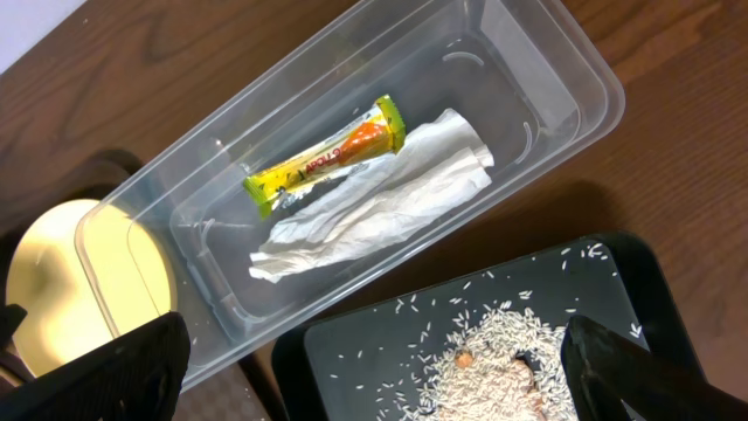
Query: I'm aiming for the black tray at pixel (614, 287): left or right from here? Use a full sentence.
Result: The black tray at pixel (614, 287) lies to the gripper's right.
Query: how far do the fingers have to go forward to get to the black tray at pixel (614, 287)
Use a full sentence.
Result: To be level with the black tray at pixel (614, 287), the gripper must still advance 5.9 in.
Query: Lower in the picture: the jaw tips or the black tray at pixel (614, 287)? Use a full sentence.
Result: The jaw tips are lower in the picture.
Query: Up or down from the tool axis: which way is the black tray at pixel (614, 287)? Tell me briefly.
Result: You'd move down.
